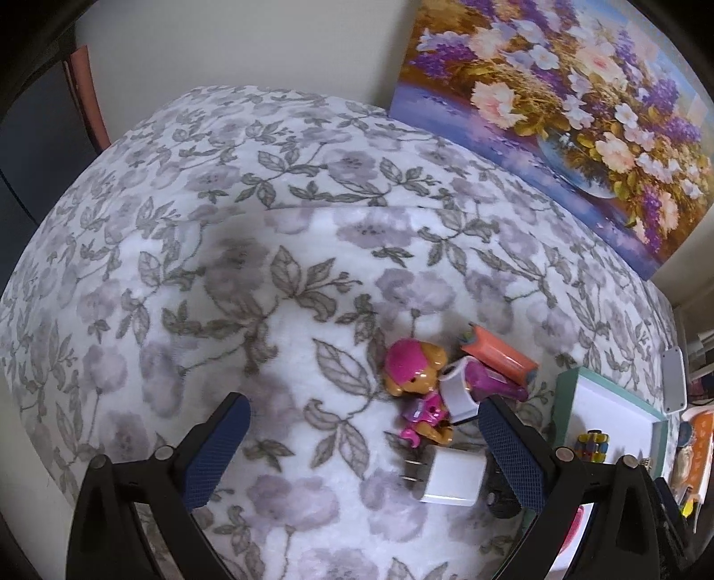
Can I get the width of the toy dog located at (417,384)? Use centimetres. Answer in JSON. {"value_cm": 4}
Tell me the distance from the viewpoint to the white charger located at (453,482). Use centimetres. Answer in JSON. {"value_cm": 15}
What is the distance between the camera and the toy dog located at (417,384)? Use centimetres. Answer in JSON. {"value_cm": 17}
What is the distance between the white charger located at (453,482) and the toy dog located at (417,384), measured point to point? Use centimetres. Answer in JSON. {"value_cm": 7}
